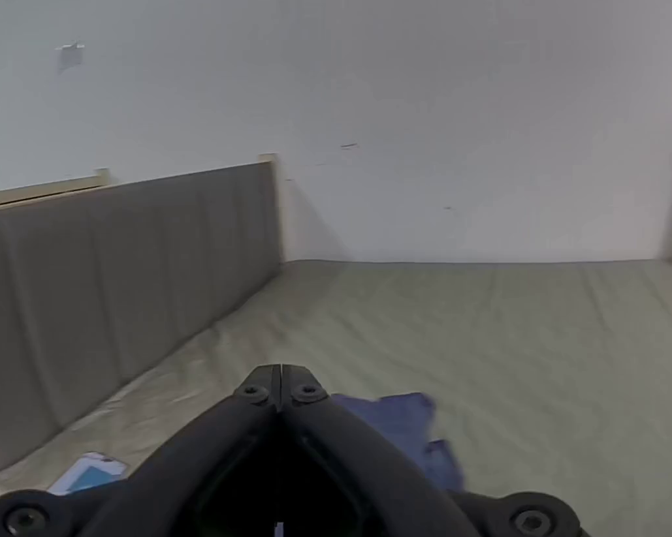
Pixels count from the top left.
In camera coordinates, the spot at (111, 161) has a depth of 142 cm.
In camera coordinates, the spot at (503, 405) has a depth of 53 cm.
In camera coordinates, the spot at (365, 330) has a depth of 81 cm.
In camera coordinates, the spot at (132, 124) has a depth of 134 cm.
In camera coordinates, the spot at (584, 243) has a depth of 111 cm.
